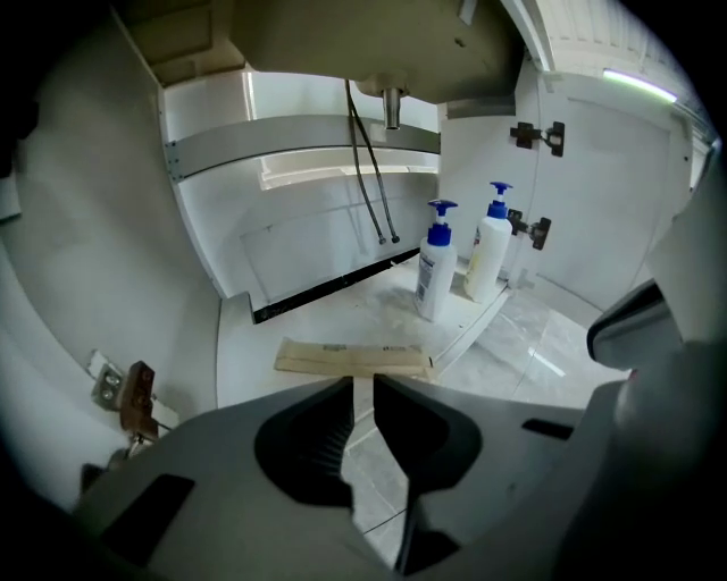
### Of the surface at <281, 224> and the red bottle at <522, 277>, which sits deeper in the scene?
Red bottle not found

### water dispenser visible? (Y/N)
N

### Find the distance between the surface at <268, 165> and the camera. [meters] Roughly is fine.
0.34 m

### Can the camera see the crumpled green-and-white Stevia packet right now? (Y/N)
N

### Which object, the white cabinet floor at <328, 313> or the surface at <416, 168>, has more distance to the camera?
The surface at <416, 168>

